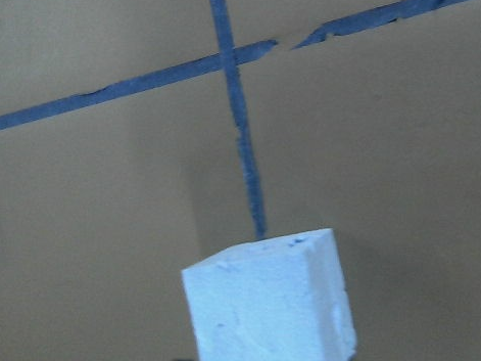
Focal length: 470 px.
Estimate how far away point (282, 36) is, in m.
0.273
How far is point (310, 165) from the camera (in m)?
0.264
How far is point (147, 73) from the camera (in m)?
0.300
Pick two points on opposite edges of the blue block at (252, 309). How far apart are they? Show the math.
Actual span ≈ 7.8 cm
Opposite edges: (192, 321), (345, 292)
Apparent span = √((345 - 192)² + (321 - 292)²) = 156 px
